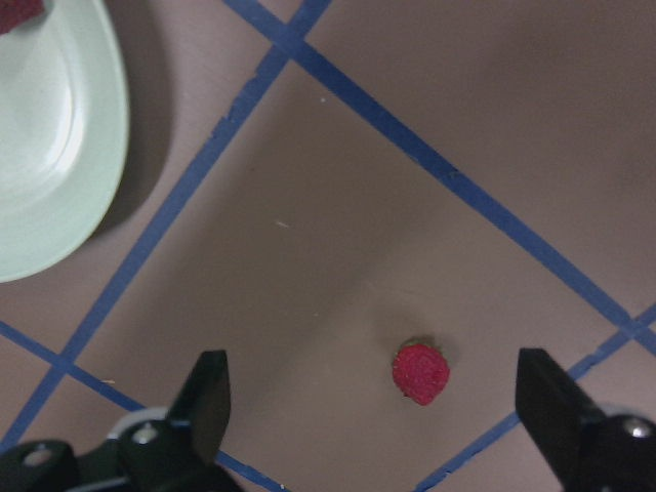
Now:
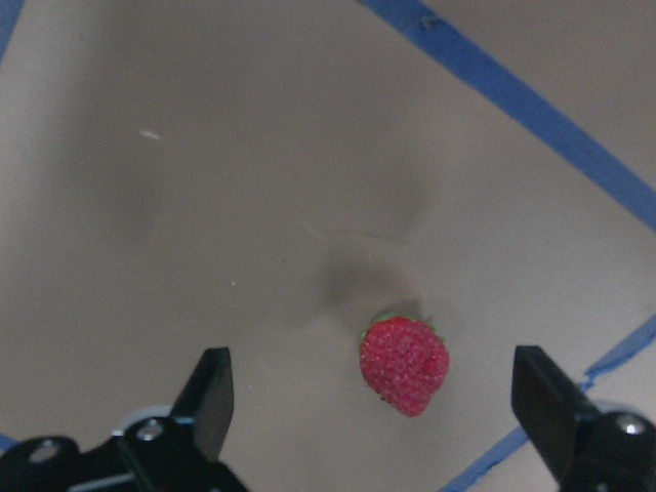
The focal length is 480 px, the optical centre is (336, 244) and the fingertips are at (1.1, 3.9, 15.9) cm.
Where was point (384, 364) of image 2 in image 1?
[408, 372]
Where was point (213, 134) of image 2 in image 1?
[318, 226]
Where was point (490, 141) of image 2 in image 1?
[485, 241]
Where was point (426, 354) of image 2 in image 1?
[436, 368]
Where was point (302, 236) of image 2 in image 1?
[364, 289]
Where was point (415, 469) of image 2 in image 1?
[423, 450]
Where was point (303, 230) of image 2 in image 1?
[365, 285]
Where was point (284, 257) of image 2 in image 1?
[351, 301]
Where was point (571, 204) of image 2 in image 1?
[534, 281]
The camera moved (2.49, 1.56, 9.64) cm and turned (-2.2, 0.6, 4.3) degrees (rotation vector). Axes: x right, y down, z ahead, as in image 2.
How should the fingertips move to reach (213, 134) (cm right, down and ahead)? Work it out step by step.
Match in image 1: (318, 226)
Lens distortion: small
With the camera's turn undone = (318, 226) rotated by (2.2, -0.6, -4.3) degrees = (311, 209)
Disparity in x = 311 - 213 = 98 px
Pixels from centre = 311 - 336 = -25 px
Depth = (focal length * move right - pixels from centre * move ahead) / disparity = (480 * 2.49 - (-25) * 9.64) / 98 = (1195.2 - (-241)) / 98 = 1436.2 / 98 = 14.7 cm
Right of the camera = (x - centre x) * depth / focal length = (213 - 336) * 14.7 / 480 = -3.8 cm
Down from the camera = (y - centre y) * depth / focal length = (134 - 244) * 14.7 / 480 = -3.4 cm
Offset = (right, down, depth) - fingertips = (-3.8, -3.4, 14.7) - (1.1, 3.9, 15.9) = (-4.9, -7.3, -1.2) cm
If I closed now, would that point be between the fingertips? no
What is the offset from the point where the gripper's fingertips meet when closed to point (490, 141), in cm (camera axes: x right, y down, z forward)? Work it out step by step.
Match in image 1: (485, 241)
Lens distortion: small
With the camera's turn undone = (485, 241) rotated by (2.2, -0.6, -4.3) degrees = (478, 212)
Disparity in y = 212 - 141 = 71 px
Pixels from centre = 212 - 244 = -32 px
Depth = (focal length * move down - pixels from centre * move ahead) / disparity = (480 * 1.56 - (-32) * 9.64) / 71 = (748.8 - (-308.48)) / 71 = 1057.28 / 71 = 14.9 cm
Right of the camera = (x - centre x) * depth / focal length = (490 - 336) * 14.9 / 480 = 4.8 cm
Down from the camera = (y - centre y) * depth / focal length = (141 - 244) * 14.9 / 480 = -3.2 cm
Offset = (right, down, depth) - fingertips = (4.8, -3.2, 14.9) - (1.1, 3.9, 15.9) = (3.7, -7.1, -1.0) cm
If I closed now, would that point be between the fingertips? no
